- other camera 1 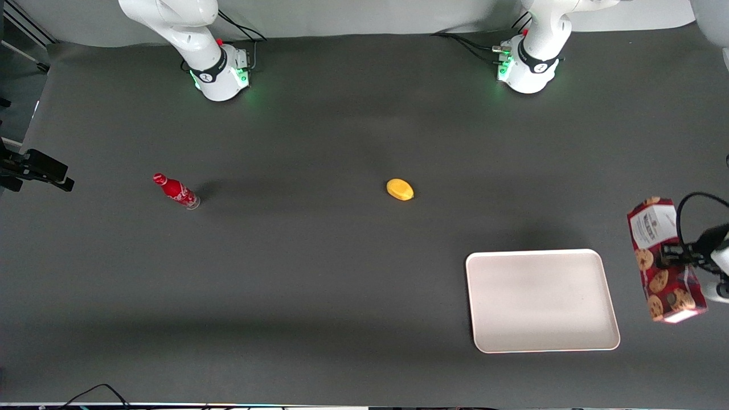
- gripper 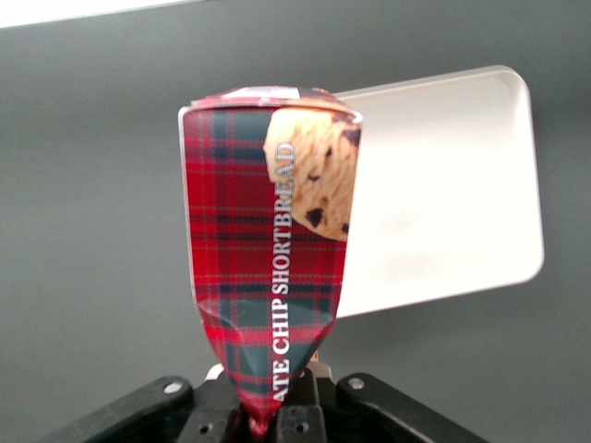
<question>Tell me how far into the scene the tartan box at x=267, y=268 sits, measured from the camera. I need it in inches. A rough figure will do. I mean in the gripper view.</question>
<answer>Approx. 3in</answer>
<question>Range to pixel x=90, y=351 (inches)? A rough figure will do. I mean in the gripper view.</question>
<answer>Approx. 19in</answer>
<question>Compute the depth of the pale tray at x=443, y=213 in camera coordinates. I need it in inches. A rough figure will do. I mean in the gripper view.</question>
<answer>Approx. 19in</answer>
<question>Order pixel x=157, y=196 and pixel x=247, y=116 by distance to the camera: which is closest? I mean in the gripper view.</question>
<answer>Pixel x=247, y=116</answer>
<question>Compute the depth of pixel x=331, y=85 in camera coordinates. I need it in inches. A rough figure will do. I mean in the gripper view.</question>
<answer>Approx. 17in</answer>
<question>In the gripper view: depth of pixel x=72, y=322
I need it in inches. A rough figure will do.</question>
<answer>Approx. 19in</answer>
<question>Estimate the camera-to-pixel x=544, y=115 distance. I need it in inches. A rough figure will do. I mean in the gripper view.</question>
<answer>Approx. 18in</answer>
